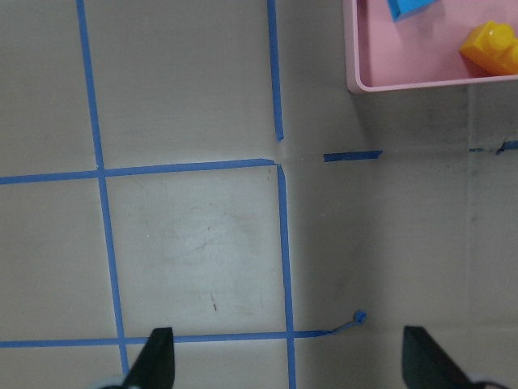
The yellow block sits 413 mm from the gripper's fingertips.
